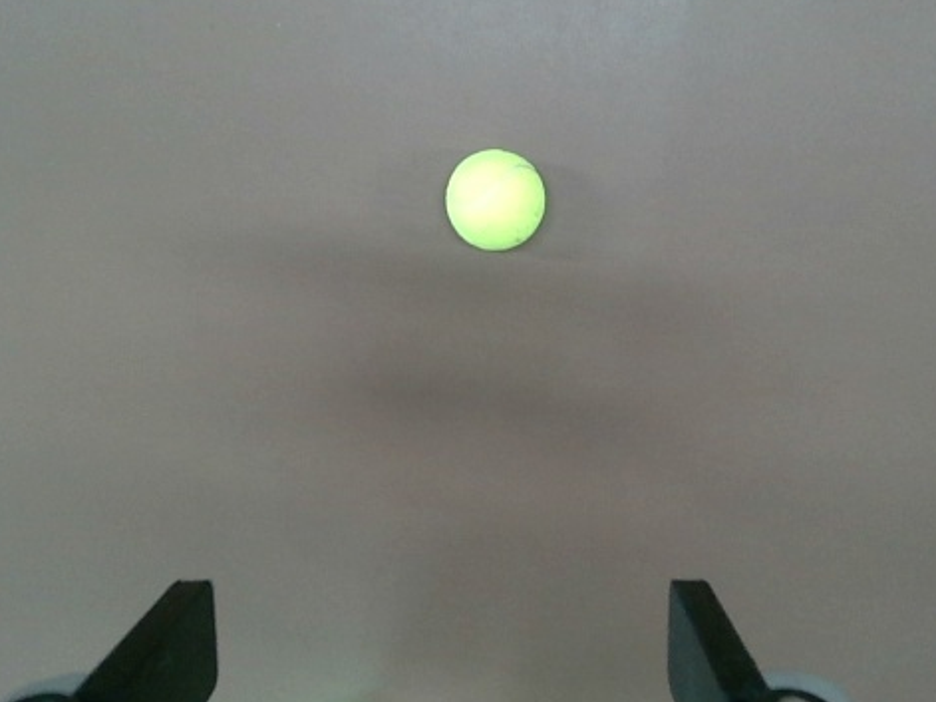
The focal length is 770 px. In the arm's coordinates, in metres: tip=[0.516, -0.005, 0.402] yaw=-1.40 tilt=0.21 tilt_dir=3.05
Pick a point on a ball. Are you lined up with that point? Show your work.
Ball: pixel (497, 199)
Spot straight below the gripper: (506, 239)
Error right in the image: about -0.005 m
Error up in the image: about 0.027 m
Image right, in the arm's axes = (cos(yaw), sin(yaw)) = (cos(-1.40), sin(-1.40)) = (0.170, -0.985)
Image up, in the arm's axes = (-sin(yaw), cos(yaw)) = (0.985, 0.170)
Move = error right * image right + error up * image up = -0.005 * (0.170, -0.985) + 0.027 * (0.985, 0.170) = (0.026, 0.010) m
Goal = tip + move = (0.516, -0.005) + (0.026, 0.010) = (0.542, 0.005) m
Length of the move = sqrt(0.026^2 + 0.010^2) = 0.028 m
Lined up (within 0.02 m)? 0.028 >= 0.02, so no
